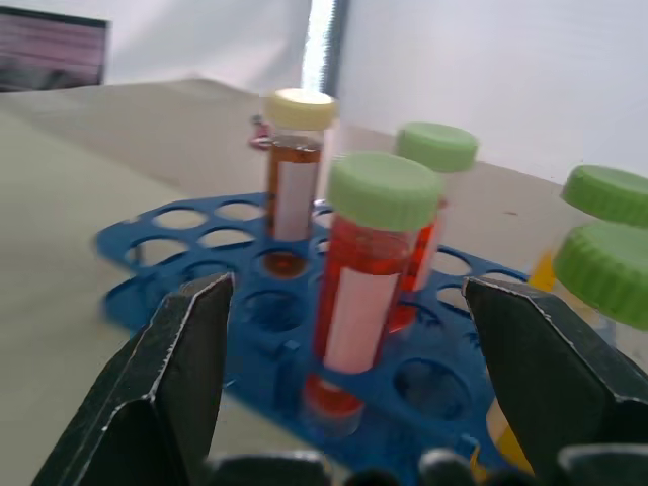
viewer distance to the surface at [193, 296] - 7.7 cm
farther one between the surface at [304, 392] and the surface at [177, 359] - the surface at [304, 392]
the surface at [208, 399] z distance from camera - 7.5 cm
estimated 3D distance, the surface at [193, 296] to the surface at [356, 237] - 6.0 cm
